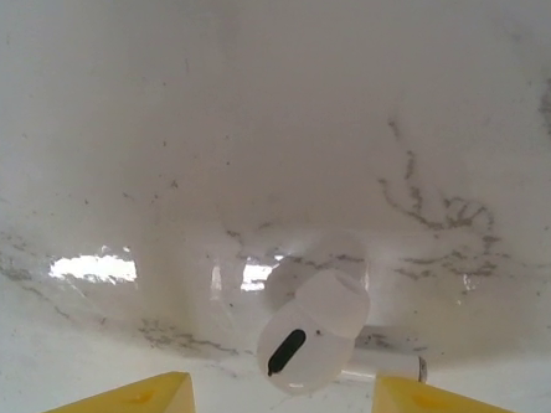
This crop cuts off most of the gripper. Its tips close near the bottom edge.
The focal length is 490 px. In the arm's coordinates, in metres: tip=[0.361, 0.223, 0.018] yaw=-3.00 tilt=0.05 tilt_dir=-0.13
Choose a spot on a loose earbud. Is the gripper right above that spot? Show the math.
Loose earbud: pixel (313, 324)
Where the gripper would land: (283, 395)
Offset right in the image ≈ 0.005 m
Offset up in the image ≈ 0.016 m
Image right, in the arm's axes = (cos(yaw), sin(yaw)) = (cos(-3.00), sin(-3.00)) = (-0.990, -0.141)
Image up, in the arm's axes = (-sin(yaw), cos(yaw)) = (0.141, -0.990)
Move = offset right * image right + offset up * image up = 0.005 * (-0.990, -0.141) + 0.016 * (0.141, -0.990) = (-0.003, -0.017) m
Goal = tip + move = (0.361, 0.223) + (-0.003, -0.017) = (0.358, 0.206) m
Length of the move = sqrt((-0.003)^2 + (-0.017)^2) = 0.017 m
Lined up (within 0.02 m)? 0.017 < 0.02, so yes
